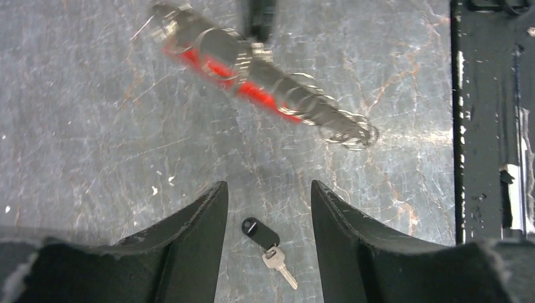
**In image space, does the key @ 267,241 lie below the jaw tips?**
yes

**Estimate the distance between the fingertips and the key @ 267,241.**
0.180 m

